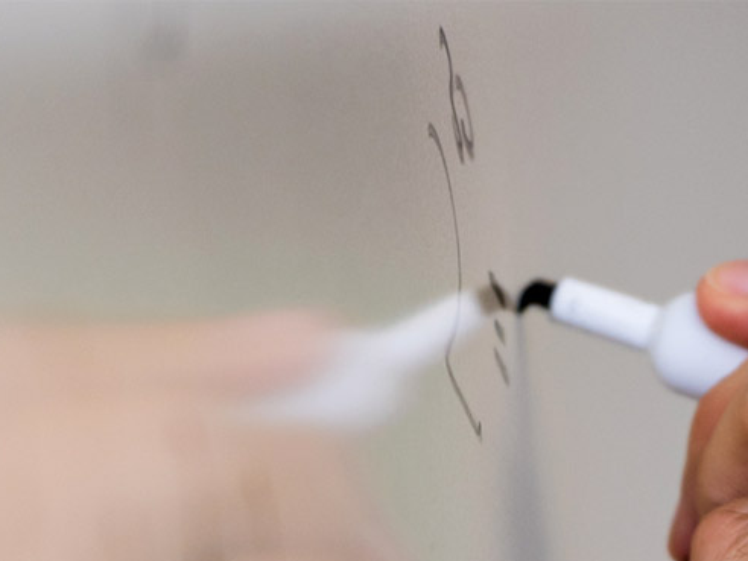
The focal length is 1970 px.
Prompt: Quick one: the dry erase marker at <642, 330> or pixel <66, 171>, which is farther out from the camera?
Response: dry erase marker at <642, 330>

Prompt: Need depth of pixel <589, 508> from the camera. Measure in millimeters. No need to be exact. Leave out the unit.
Response: 358

Prompt: What depth would a depth sensor at the camera report for pixel <595, 155>, in millimeters? No need to be exact. Leave out the unit.
Response: 354

Prompt: the depth at pixel <566, 136>, in millimeters? No need to be exact. Leave out the unit.
Response: 347

Prompt: I'm wondering how far pixel <66, 171> is from the dry erase marker at <642, 330>. Measure in millimeters. No need to be exact. Leave out the unit.
Response: 128

Prompt: Roughly how far is pixel <566, 136> from pixel <595, 155> in the actual scene, in millimeters? No need to be exact. Leave out the unit.
Response: 10

